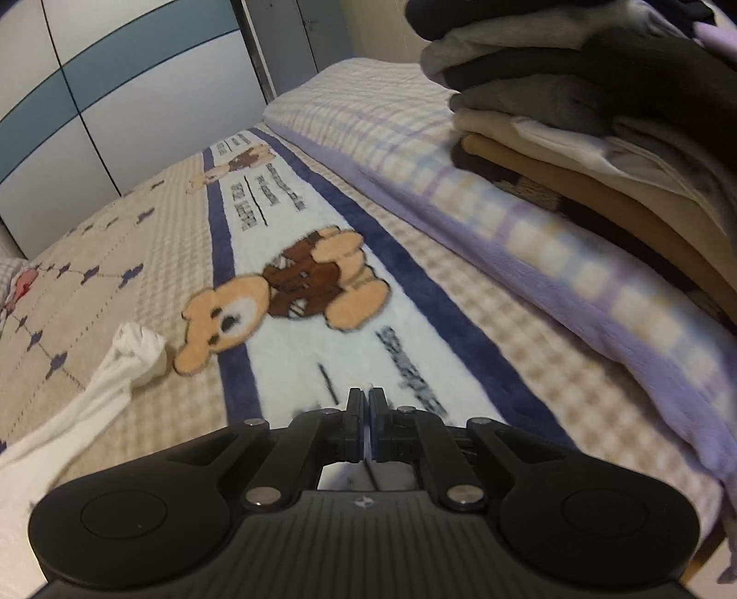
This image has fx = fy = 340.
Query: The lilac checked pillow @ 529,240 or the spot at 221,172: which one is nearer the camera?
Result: the lilac checked pillow @ 529,240
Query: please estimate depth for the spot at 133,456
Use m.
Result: 0.248 meters
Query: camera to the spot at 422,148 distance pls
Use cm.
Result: 36.3 centimeters
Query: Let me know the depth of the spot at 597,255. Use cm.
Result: 20.3 centimeters
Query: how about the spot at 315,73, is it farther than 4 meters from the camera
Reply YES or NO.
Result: NO
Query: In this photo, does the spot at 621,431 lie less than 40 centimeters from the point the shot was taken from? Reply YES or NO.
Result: YES
